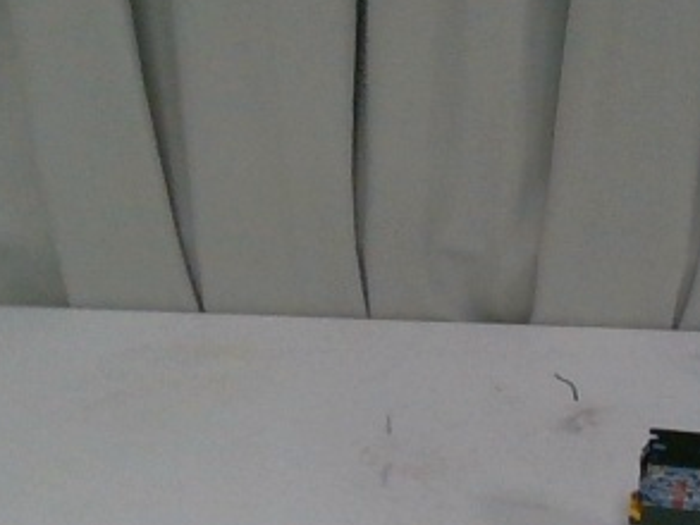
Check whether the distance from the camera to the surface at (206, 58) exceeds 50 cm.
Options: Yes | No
Yes
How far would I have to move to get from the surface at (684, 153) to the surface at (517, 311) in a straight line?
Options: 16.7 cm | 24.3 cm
16.7 cm
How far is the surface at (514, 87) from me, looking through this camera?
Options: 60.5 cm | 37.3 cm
60.5 cm
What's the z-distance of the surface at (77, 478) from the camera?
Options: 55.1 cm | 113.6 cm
55.1 cm
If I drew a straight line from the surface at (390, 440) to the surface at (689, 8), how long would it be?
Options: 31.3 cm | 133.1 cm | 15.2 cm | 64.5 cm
31.3 cm
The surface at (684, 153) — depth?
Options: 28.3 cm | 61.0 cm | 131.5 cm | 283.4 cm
61.0 cm
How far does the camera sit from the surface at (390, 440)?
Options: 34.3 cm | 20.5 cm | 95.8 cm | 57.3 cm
57.3 cm
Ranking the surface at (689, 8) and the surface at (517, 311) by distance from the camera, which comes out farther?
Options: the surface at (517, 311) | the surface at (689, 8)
the surface at (517, 311)
